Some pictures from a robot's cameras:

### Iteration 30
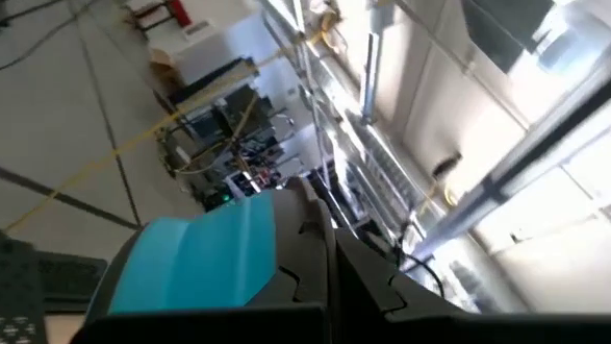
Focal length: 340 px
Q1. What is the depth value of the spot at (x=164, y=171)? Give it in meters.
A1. Approx. 4.04 metres.

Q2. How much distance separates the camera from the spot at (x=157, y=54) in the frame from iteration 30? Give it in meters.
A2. Approx. 5.60 metres.

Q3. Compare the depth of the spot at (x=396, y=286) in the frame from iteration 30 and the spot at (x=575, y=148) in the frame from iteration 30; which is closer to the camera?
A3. The spot at (x=396, y=286) in the frame from iteration 30.


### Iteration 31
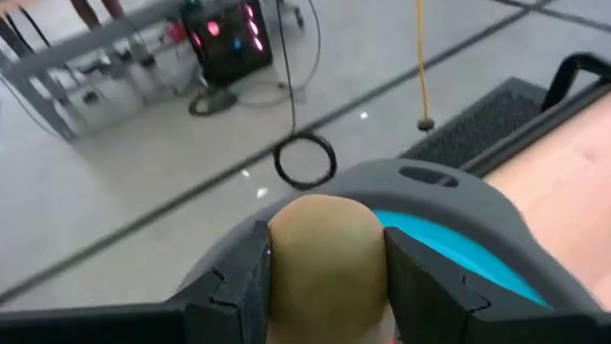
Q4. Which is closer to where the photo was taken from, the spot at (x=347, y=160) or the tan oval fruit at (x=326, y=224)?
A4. The tan oval fruit at (x=326, y=224).

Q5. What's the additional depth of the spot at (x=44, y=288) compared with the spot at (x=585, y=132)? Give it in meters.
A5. Approx. 0.97 metres.

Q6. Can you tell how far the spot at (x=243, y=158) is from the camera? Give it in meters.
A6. Approx. 1.78 metres.

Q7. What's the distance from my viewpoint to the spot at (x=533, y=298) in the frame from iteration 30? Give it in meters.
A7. Approx. 3.41 metres.

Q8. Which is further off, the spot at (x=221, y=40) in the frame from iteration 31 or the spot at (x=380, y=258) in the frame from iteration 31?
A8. The spot at (x=221, y=40) in the frame from iteration 31.


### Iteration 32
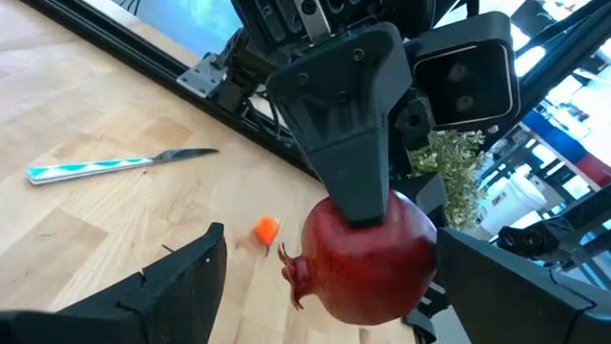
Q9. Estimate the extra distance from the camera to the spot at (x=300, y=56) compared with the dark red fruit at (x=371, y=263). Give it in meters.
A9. Approx. 0.05 metres.

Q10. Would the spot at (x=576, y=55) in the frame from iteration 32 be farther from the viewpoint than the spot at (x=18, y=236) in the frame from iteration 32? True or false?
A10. True.

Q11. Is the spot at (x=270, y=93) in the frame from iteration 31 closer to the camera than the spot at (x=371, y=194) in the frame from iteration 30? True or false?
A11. True.

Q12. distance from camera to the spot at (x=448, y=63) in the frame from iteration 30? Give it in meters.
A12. Approx. 3.11 metres.

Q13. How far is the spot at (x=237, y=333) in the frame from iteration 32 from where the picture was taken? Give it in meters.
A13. Approx. 0.29 metres.

